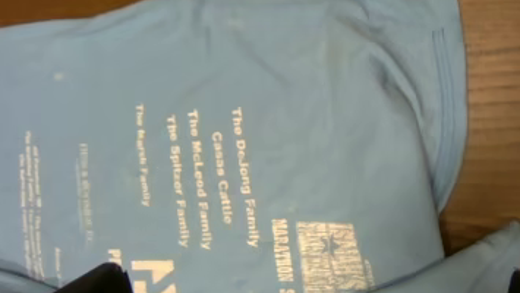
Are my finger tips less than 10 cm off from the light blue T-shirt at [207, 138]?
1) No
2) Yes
1
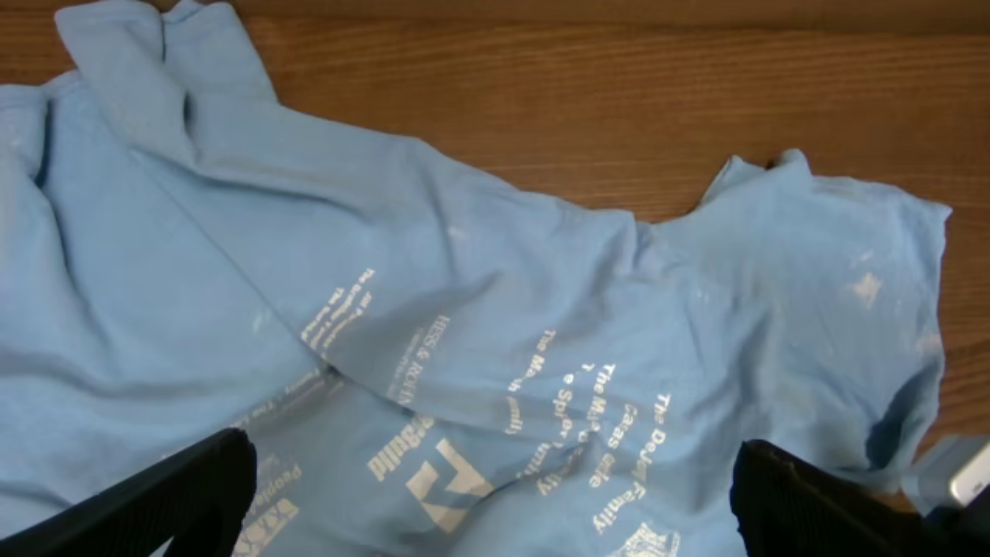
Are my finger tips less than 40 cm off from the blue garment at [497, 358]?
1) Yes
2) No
1
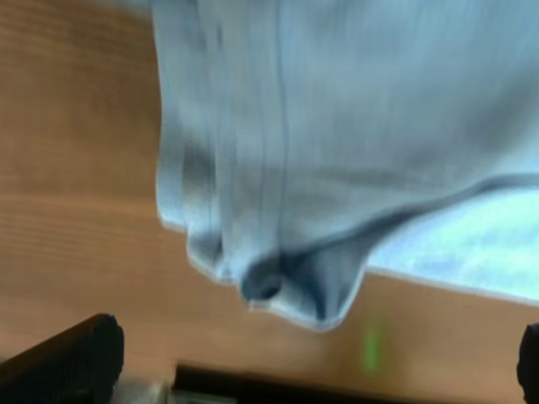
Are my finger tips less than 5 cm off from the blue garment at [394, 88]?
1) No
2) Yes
1
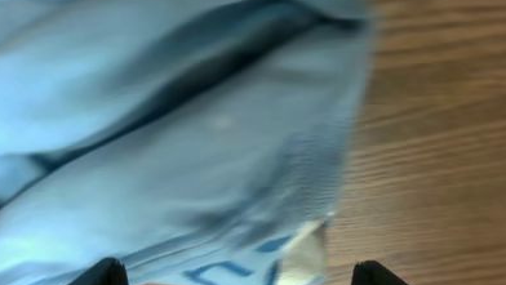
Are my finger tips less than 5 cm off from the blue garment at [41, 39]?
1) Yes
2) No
2
